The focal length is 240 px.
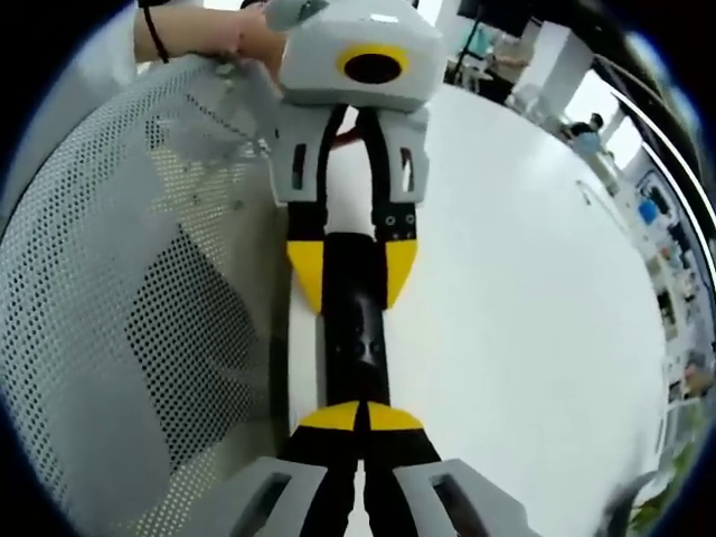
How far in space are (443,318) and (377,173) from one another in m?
0.112

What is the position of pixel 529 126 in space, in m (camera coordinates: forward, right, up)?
(0.505, 0.581, 0.544)

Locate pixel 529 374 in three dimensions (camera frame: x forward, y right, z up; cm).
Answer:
(15.6, 14.9, -7.6)

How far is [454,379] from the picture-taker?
0.150 meters

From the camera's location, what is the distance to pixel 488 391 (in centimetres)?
14.8

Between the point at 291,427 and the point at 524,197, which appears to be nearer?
the point at 291,427

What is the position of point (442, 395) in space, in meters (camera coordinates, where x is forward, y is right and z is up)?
(0.144, 0.058, -0.075)

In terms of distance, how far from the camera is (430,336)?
0.529 feet

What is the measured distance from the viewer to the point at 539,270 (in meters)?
0.208

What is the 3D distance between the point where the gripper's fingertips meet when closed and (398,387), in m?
0.024

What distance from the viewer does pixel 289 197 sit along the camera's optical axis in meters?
0.114

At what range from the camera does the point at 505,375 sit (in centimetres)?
15.4

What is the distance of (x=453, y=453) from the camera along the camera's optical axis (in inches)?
4.96

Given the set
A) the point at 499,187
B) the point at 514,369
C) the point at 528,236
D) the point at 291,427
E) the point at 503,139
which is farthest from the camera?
the point at 503,139

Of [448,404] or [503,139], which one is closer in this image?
[448,404]

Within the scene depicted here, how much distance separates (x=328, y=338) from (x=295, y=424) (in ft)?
0.195

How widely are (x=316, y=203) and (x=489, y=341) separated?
0.161 meters

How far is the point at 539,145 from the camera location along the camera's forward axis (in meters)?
0.423

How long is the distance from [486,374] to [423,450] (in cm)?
12.1

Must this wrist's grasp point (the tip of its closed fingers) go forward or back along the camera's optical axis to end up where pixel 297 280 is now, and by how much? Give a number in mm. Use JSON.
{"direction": "forward", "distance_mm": 37}

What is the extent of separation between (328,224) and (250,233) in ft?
0.211

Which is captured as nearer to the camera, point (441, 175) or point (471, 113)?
point (441, 175)

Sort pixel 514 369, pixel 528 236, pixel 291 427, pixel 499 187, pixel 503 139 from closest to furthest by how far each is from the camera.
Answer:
pixel 291 427 → pixel 514 369 → pixel 528 236 → pixel 499 187 → pixel 503 139

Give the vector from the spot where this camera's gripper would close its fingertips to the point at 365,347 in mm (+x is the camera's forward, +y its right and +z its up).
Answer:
(2, -8, 21)

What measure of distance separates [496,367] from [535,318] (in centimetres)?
7.4

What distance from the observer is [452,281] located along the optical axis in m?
0.183

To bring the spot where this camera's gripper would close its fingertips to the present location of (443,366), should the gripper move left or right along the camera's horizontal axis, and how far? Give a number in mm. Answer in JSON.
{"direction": "right", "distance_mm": 48}
